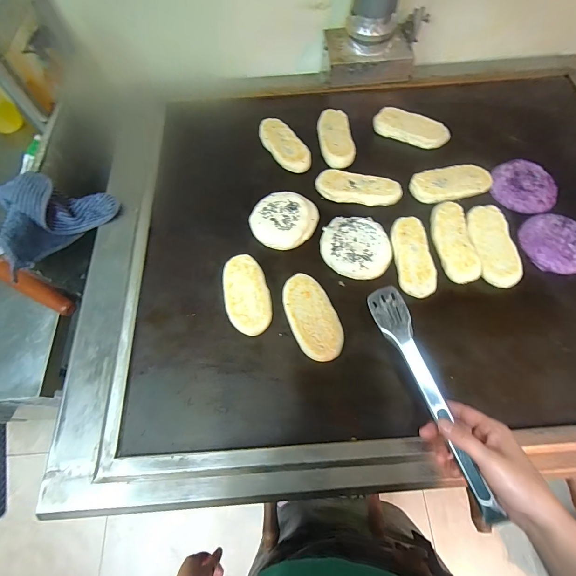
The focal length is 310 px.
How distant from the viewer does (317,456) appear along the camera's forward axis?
43.3 centimetres

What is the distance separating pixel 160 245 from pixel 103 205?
14.6cm

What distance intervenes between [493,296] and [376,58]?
1.893 ft

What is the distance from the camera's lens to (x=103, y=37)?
2.437 feet

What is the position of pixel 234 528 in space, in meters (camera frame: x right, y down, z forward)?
(-0.198, 0.884, 1.154)

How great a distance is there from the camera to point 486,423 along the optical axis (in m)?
0.35

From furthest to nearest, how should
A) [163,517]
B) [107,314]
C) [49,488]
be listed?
[163,517] → [107,314] → [49,488]

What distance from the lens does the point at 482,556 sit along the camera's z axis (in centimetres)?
107.3

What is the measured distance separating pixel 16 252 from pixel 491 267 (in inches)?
30.62

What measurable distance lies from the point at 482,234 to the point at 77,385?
0.71 m

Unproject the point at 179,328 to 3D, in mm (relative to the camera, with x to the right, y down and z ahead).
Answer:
(-177, 66, 512)

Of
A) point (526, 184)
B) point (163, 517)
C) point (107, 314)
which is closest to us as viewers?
point (107, 314)

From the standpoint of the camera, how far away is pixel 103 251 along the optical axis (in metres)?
0.58

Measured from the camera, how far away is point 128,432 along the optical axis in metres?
0.45

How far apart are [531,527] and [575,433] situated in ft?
0.72

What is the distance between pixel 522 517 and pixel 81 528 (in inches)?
60.45

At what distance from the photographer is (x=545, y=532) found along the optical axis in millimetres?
289

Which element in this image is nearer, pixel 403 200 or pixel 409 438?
pixel 409 438

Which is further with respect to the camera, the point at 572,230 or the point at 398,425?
the point at 572,230

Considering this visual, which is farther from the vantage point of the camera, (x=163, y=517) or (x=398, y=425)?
(x=163, y=517)

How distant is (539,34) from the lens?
32.13 inches

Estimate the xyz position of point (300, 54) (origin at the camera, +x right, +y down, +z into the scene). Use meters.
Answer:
(0.031, -0.585, 0.785)

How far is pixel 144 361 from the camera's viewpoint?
0.49m
